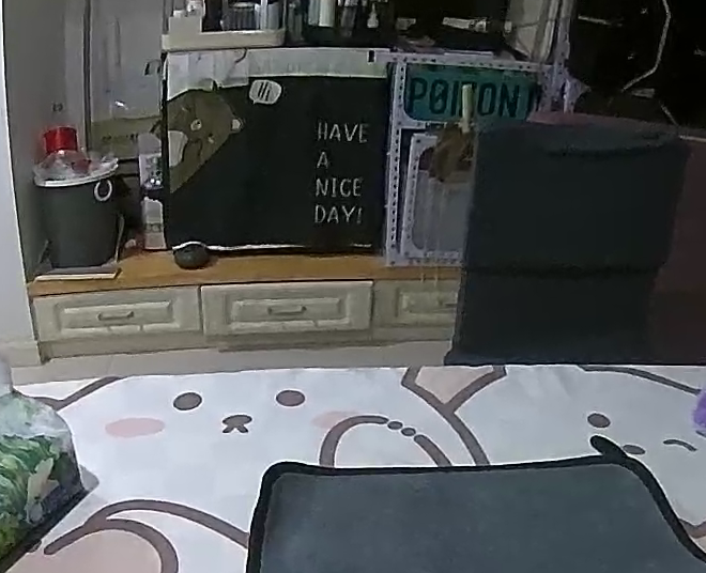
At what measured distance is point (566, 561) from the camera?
1.527 ft

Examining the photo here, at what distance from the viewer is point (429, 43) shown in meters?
2.188

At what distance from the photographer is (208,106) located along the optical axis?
2.099 m

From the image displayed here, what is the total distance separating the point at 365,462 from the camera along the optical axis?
57.8cm

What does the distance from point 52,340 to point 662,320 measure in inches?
67.02

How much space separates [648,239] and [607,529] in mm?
940

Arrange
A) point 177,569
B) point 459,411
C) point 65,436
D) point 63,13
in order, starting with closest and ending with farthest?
point 177,569, point 65,436, point 459,411, point 63,13

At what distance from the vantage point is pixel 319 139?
7.021 ft

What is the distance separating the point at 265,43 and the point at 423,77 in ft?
1.371

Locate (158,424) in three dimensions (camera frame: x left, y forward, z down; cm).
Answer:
(15.7, 62.3, 10.5)

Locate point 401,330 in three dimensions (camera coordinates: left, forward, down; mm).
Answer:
(-138, 2272, 127)

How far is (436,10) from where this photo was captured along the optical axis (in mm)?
2325

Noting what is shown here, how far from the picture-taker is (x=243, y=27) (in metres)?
2.050

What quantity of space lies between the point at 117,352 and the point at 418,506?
187.1 centimetres

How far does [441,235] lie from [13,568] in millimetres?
1816

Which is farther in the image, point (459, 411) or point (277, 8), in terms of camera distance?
point (277, 8)

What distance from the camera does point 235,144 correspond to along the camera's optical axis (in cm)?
214.3

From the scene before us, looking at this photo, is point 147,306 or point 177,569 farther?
point 147,306

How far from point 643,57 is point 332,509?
1800mm

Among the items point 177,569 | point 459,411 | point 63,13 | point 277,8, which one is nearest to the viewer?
point 177,569

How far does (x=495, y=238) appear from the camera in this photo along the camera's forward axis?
128.7 centimetres

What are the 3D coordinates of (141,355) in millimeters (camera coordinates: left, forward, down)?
(604, 2233, 176)

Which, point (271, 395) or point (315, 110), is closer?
point (271, 395)
